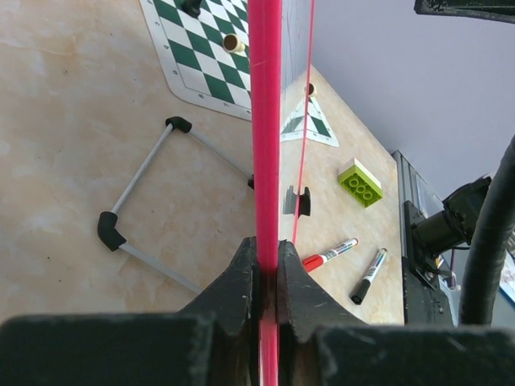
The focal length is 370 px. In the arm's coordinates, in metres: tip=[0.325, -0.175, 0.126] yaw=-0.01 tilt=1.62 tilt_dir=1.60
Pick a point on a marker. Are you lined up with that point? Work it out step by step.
Marker: pixel (357, 296)
Spot straight below the gripper: (143, 341)
Offset right in the picture ≈ 0.226 m
Offset up in the picture ≈ 0.114 m
Picture right, in the arm's axes = (cos(yaw), sin(yaw)) = (cos(-0.01), sin(-0.01)) = (1.000, -0.010)
Picture up, in the arm's axes = (-sin(yaw), cos(yaw)) = (0.010, 1.000)
Move = offset right * picture right + offset up * picture up = 0.226 * (1.000, -0.010) + 0.114 * (0.010, 1.000) = (0.227, 0.112) m
New position = tip + move = (0.325, -0.175) + (0.227, 0.112) = (0.552, -0.063) m
Distance to move = sqrt(0.227^2 + 0.112^2) = 0.253 m
Lined up (within 0.02 m)? 0.253 >= 0.02, so no
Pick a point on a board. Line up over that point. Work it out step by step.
Board: pixel (205, 72)
Spot straight below the gripper: (143, 341)
Offset right in the picture ≈ -0.006 m, after correcting for the viewing angle (in raw pixels, the point is right of the landing spot)
Offset up in the picture ≈ 0.318 m
Picture right, in the arm's axes = (cos(yaw), sin(yaw)) = (cos(-0.01), sin(-0.01)) = (1.000, -0.010)
Picture up, in the arm's axes = (-sin(yaw), cos(yaw)) = (0.010, 1.000)
Move = offset right * picture right + offset up * picture up = -0.006 * (1.000, -0.010) + 0.318 * (0.010, 1.000) = (-0.003, 0.318) m
New position = tip + move = (0.325, -0.175) + (-0.003, 0.318) = (0.322, 0.143) m
Distance to move = sqrt((-0.003)^2 + 0.318^2) = 0.318 m
Lined up already (within 0.02 m)? 0.318 >= 0.02, so no
